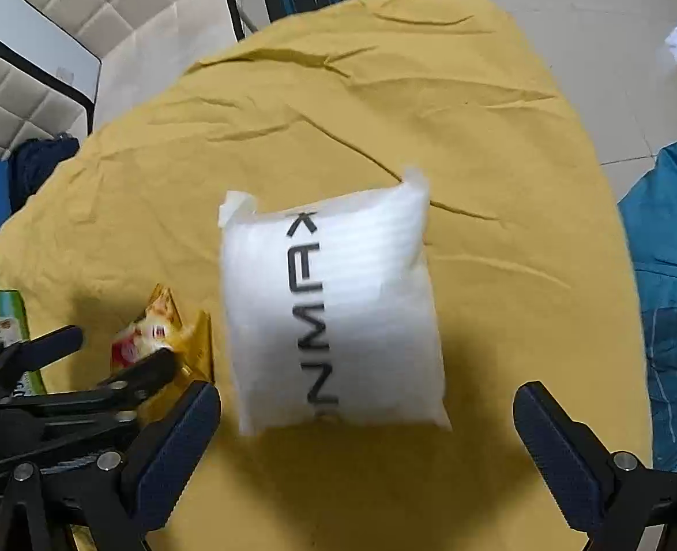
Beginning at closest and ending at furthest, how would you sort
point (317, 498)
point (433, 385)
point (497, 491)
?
1. point (433, 385)
2. point (497, 491)
3. point (317, 498)

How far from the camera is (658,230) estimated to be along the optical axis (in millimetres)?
362

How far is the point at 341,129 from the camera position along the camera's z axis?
177 millimetres

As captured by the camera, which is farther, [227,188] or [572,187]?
[227,188]

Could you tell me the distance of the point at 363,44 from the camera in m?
0.177

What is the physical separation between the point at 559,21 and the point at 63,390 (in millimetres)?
1465

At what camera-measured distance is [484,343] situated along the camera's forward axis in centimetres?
15.5

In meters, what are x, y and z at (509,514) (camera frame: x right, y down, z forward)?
(0.093, 0.134, 0.150)

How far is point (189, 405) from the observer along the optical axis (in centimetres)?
9.0

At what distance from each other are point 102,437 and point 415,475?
15.3 cm

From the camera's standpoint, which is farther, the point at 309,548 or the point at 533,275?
the point at 309,548

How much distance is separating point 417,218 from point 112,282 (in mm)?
210

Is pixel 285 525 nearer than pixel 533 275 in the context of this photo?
No

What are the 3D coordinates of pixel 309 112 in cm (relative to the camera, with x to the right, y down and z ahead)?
(-1.7, -8.9, 18.2)

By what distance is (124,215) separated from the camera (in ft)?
0.701

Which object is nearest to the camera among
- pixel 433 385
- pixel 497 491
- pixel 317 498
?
pixel 433 385

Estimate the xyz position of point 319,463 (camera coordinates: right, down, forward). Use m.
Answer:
(-0.012, 0.104, 0.179)

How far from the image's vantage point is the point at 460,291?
158mm

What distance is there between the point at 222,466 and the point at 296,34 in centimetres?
27.6

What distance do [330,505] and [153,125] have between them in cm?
27.1

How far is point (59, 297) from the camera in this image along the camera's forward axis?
0.232 metres

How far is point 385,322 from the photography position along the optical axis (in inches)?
4.80

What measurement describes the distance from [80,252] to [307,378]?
22.0 cm
